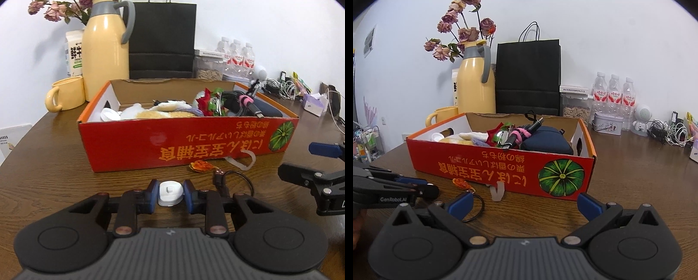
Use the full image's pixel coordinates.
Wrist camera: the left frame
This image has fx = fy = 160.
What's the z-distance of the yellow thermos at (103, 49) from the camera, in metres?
around 0.335 metres

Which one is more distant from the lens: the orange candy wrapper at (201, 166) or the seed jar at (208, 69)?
the seed jar

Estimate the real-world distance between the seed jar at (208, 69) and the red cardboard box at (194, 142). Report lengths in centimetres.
around 45.5 centimetres

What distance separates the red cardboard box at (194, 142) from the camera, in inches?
around 7.4 inches

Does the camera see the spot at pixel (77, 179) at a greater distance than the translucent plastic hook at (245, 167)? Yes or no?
no

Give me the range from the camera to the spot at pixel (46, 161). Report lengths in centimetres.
around 19.9 centimetres

